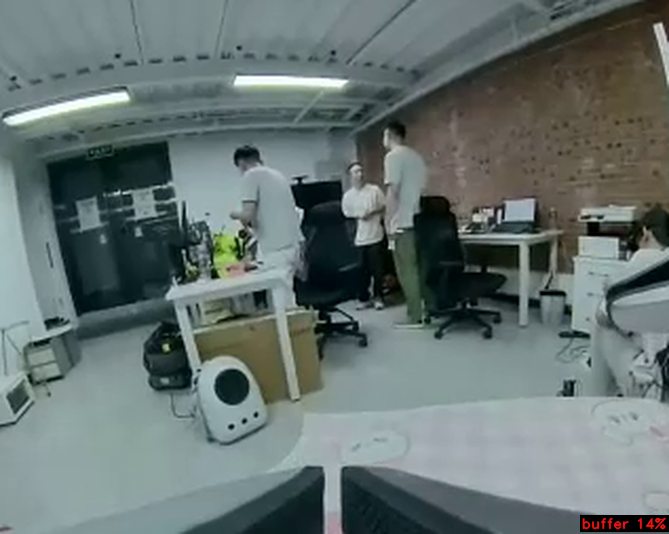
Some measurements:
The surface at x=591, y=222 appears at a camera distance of 2.2 metres.
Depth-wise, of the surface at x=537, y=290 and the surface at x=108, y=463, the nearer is the surface at x=108, y=463.
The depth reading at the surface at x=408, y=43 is 3.0 metres.
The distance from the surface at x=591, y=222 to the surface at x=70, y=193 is 5.7 metres.
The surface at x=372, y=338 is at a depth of 2.6 metres.
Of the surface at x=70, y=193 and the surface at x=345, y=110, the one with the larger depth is the surface at x=345, y=110.
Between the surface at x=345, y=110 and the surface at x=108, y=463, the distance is 5.0 metres.
